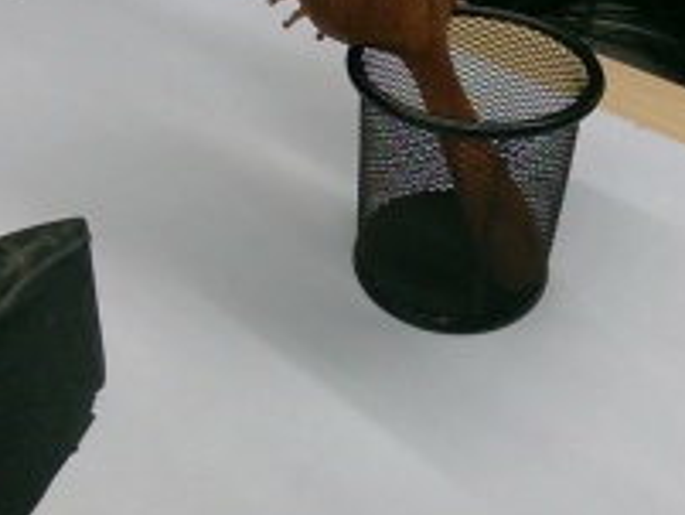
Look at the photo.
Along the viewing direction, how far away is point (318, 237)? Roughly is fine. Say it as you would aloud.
thirty-three centimetres
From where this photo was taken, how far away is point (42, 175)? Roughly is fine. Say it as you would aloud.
thirty-six centimetres
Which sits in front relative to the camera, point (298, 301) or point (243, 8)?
point (298, 301)
